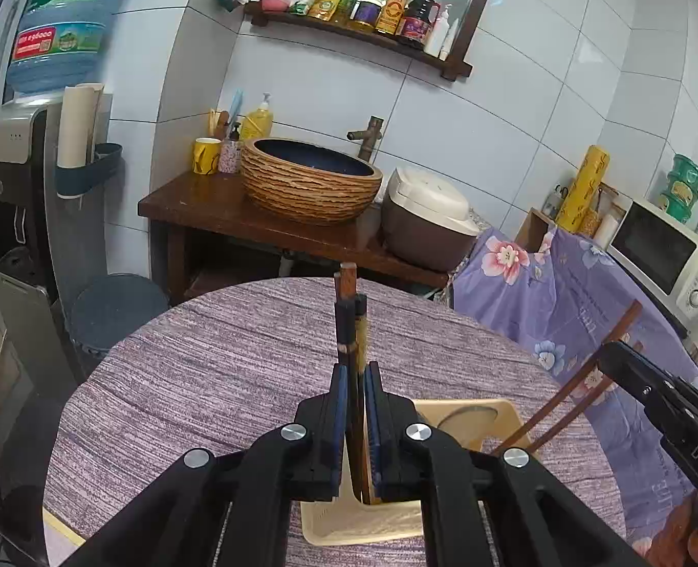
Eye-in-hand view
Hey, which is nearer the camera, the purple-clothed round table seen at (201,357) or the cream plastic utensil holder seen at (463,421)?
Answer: cream plastic utensil holder
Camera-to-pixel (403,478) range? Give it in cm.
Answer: 6.4
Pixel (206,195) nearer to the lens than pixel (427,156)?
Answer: Yep
